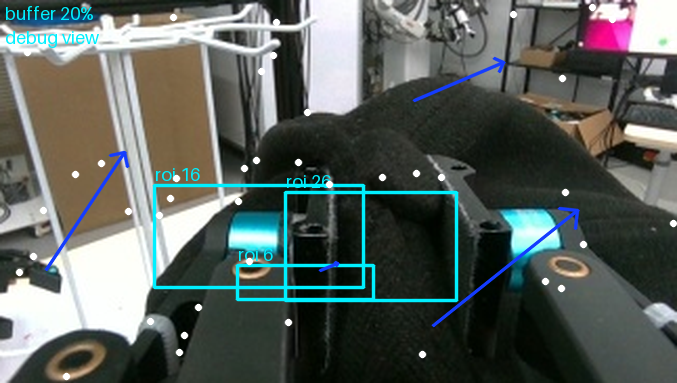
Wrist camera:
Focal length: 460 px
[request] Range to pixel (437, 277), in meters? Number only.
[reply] 0.09
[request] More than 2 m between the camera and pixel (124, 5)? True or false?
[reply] false
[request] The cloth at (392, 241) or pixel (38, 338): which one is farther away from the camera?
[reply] pixel (38, 338)
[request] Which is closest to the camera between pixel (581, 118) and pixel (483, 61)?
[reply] pixel (581, 118)
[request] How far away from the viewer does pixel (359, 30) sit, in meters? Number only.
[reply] 2.59
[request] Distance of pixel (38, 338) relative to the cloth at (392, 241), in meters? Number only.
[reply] 0.68
